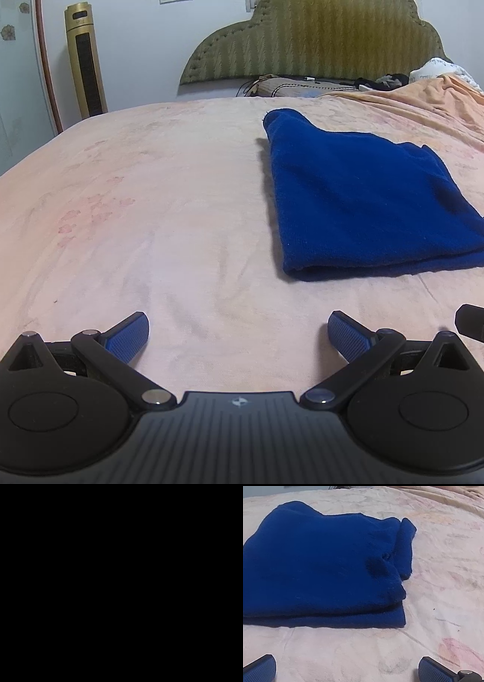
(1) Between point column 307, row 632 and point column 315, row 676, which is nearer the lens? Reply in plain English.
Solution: Looks like point column 315, row 676.
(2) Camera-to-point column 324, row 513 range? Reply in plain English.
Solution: Estimated at 48.4cm.
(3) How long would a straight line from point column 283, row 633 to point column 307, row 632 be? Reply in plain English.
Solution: It's about 2.2cm.
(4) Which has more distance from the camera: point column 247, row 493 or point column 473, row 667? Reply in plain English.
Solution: Point column 247, row 493, I'd say.
